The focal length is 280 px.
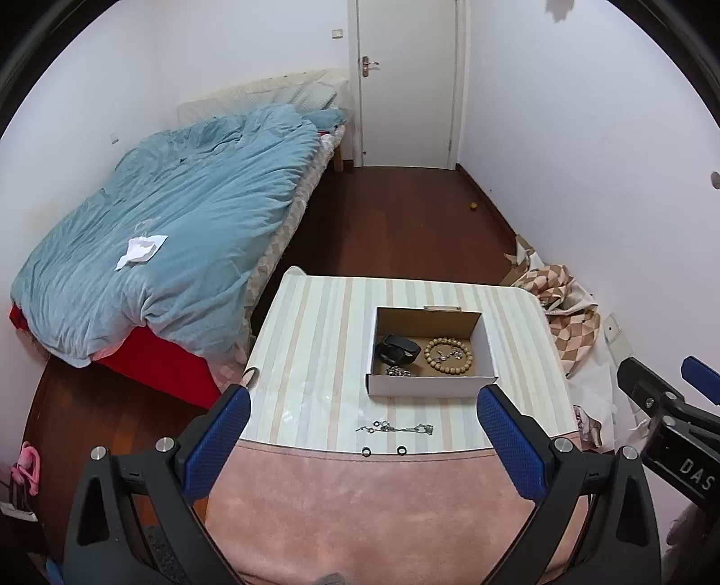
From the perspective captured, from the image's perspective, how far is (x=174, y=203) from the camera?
0.667 metres

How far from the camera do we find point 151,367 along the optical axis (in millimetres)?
546

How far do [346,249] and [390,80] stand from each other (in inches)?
61.95

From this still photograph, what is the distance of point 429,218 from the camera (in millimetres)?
1625

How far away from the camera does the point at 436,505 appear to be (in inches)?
11.13

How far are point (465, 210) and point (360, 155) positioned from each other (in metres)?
1.116

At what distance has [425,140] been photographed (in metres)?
2.063

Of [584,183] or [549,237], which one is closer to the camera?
[584,183]

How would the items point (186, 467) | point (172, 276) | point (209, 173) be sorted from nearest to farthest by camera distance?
point (186, 467), point (172, 276), point (209, 173)

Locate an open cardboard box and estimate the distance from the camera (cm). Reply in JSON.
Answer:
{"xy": [488, 360], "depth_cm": 36.9}

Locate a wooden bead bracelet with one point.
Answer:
(449,356)

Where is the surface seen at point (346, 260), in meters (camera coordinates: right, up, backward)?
(-0.075, 0.218, -1.343)

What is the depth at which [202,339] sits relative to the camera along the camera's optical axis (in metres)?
0.423

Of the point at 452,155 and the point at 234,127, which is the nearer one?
the point at 234,127

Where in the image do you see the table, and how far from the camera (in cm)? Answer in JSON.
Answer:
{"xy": [315, 342], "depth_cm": 47.1}

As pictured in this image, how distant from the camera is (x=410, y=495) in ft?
0.969

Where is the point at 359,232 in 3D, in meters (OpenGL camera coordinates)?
(-0.012, 0.404, -1.507)

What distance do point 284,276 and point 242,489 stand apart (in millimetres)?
438

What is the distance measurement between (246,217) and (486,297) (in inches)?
21.54

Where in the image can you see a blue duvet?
[171,216]

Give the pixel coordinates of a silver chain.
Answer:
(398,371)

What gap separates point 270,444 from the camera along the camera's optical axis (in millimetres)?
347
